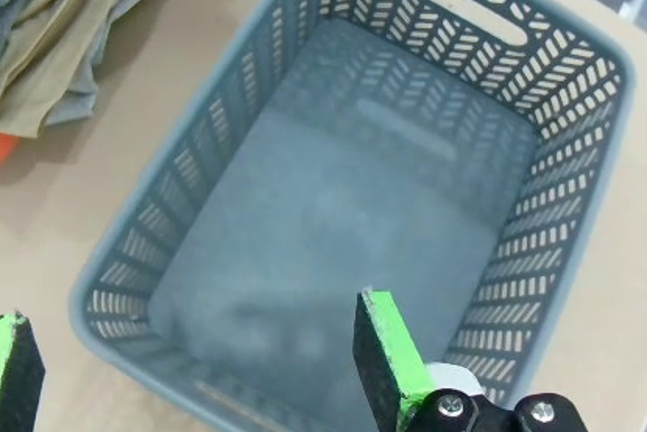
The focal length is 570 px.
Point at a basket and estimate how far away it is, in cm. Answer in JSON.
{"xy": [378, 139], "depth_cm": 42.0}
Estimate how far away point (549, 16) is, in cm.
33.1
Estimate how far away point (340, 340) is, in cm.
37.9
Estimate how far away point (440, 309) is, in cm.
39.0
